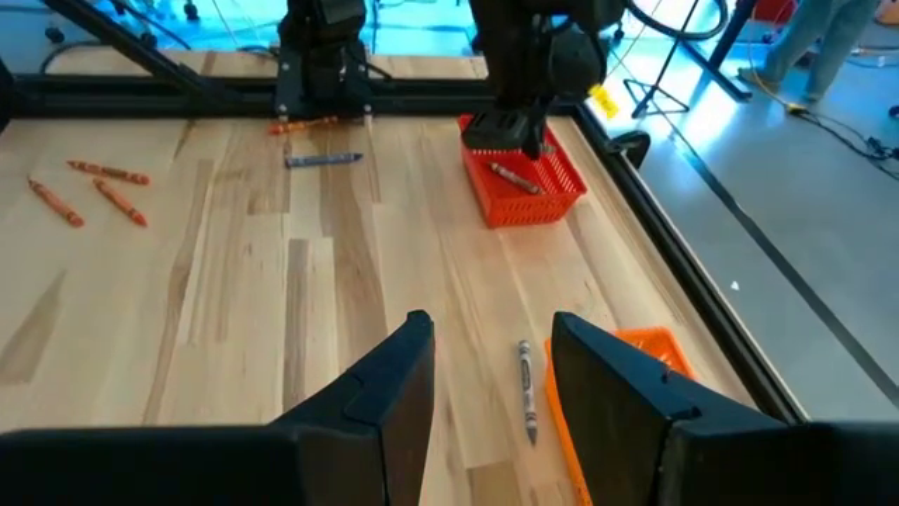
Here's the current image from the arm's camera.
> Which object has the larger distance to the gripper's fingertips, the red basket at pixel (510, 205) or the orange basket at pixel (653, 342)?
The red basket.
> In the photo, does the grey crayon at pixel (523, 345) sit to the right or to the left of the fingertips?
Right.
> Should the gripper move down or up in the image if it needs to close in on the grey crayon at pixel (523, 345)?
Down.
